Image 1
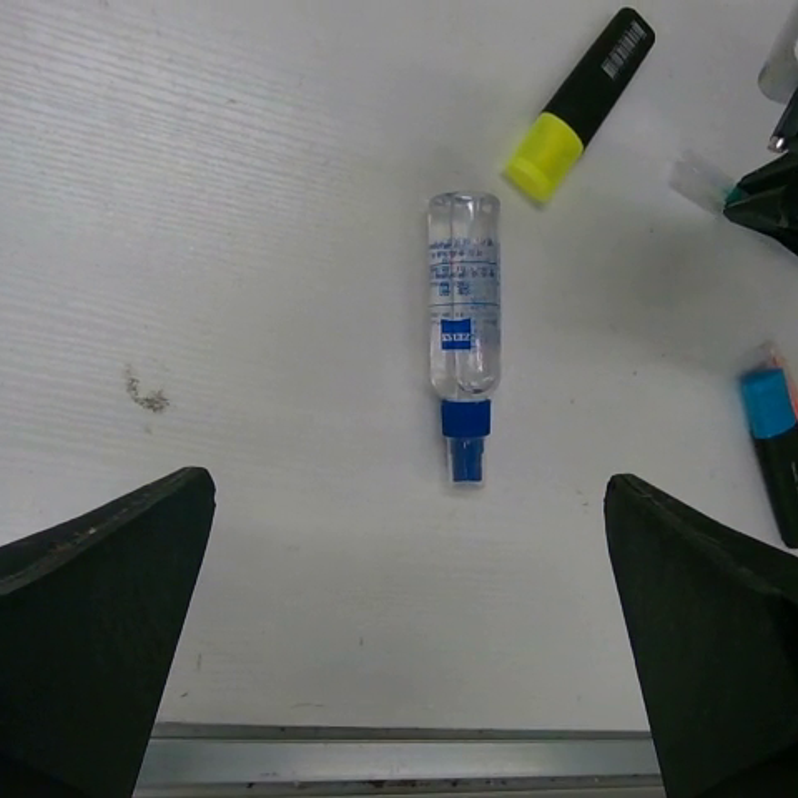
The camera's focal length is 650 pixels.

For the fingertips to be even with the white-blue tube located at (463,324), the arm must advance 123 mm.
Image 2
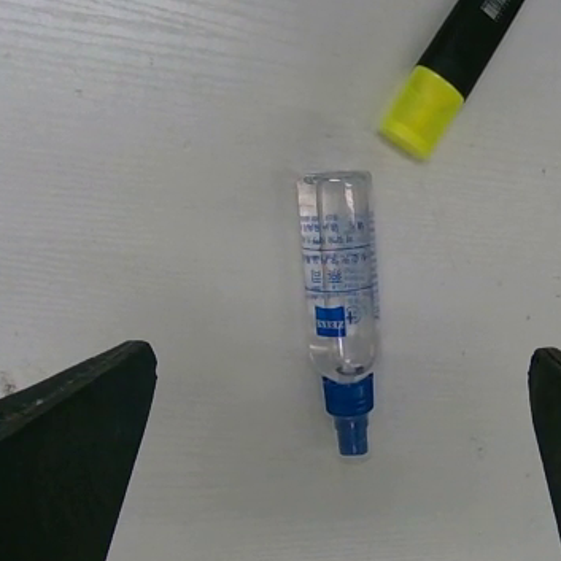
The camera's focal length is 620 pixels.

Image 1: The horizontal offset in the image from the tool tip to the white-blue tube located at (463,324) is 19 mm to the right.
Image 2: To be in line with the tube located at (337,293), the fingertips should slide 4 mm to the left.
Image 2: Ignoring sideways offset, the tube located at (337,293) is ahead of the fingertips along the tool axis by 80 mm.
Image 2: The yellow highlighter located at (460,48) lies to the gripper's right.
